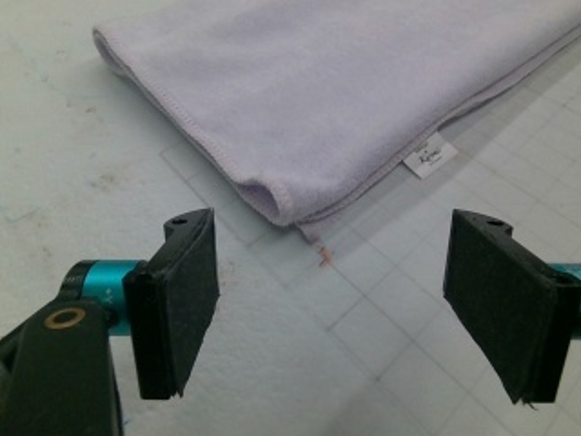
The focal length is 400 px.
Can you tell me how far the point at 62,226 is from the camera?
0.170 meters

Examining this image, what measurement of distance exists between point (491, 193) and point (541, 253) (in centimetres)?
3.5

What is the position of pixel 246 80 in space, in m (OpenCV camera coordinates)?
(-0.025, -0.076, 0.218)

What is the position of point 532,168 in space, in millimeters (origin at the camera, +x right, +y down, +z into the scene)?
(123, -25, 198)

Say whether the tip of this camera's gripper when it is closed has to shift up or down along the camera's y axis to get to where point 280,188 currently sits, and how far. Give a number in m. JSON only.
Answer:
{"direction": "up", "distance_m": 0.019}

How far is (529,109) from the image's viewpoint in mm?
225

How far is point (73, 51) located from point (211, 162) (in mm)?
137

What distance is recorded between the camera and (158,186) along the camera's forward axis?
0.606ft

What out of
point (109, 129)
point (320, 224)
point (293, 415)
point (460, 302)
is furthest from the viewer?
point (109, 129)

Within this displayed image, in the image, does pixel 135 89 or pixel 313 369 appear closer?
pixel 313 369

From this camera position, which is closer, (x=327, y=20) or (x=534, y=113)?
(x=534, y=113)

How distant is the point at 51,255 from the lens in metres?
0.161

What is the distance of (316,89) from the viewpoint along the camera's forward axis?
0.701 ft

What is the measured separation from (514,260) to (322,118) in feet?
0.455

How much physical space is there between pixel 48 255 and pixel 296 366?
0.110 meters

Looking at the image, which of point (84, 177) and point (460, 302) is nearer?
point (460, 302)

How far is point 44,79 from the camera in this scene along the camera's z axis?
9.09 inches

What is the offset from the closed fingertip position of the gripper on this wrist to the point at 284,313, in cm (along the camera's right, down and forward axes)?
(-1.3, 2.9, 3.6)

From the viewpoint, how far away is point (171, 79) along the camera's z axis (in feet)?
0.692

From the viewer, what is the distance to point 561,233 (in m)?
0.174

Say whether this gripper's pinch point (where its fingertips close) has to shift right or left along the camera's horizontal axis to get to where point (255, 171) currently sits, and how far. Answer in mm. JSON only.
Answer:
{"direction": "left", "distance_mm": 26}

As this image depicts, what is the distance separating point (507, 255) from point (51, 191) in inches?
7.31

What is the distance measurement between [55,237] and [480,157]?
20.4 cm

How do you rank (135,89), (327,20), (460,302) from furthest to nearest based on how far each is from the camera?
1. (327,20)
2. (135,89)
3. (460,302)

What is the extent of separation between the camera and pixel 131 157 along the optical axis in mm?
195

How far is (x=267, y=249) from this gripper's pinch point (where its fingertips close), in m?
0.056

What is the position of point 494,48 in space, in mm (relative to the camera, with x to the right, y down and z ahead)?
(124, -103, 236)
